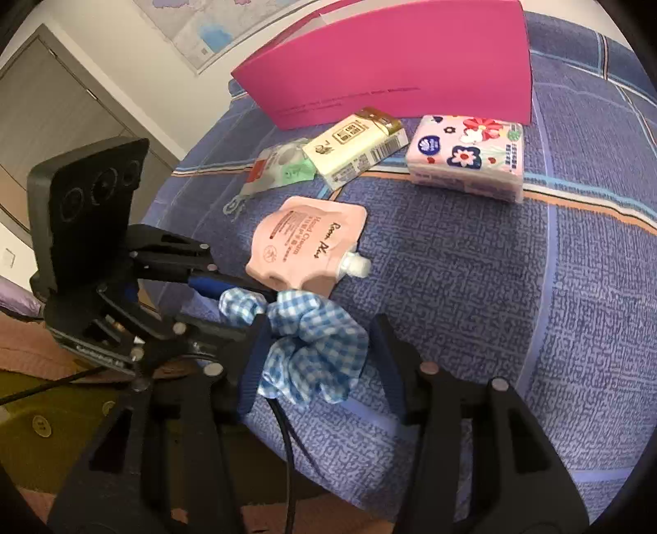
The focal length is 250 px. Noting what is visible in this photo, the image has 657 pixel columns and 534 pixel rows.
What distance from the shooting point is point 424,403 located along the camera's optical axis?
60 mm

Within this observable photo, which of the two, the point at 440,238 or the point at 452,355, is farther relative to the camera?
the point at 440,238

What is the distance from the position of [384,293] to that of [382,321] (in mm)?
25

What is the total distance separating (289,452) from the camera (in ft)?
0.339

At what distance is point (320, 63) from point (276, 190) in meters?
0.122

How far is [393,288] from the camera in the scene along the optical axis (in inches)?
4.91

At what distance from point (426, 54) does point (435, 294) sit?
0.508 ft

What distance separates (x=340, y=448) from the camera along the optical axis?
9.7 cm

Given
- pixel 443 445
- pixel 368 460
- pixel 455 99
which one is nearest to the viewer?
pixel 443 445

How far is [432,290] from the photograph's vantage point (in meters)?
0.114

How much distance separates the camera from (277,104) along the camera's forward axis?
22.4cm

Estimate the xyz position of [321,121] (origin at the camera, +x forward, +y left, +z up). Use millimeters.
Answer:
(225, -1, 134)

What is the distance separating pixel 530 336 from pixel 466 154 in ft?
0.322

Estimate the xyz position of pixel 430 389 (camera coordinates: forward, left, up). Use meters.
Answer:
(0.063, -0.033, -0.040)

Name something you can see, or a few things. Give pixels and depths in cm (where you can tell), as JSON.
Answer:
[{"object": "checked scrunchie", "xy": [312, 340]}, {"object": "hand cream pouch", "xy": [308, 246]}, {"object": "wall map", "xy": [213, 29]}, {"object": "pink box", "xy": [393, 61], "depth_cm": 13.4}, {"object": "blue patterned bedspread", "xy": [534, 312]}]

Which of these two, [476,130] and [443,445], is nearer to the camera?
[443,445]

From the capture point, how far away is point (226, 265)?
20.9 cm

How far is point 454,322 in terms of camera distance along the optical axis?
102mm
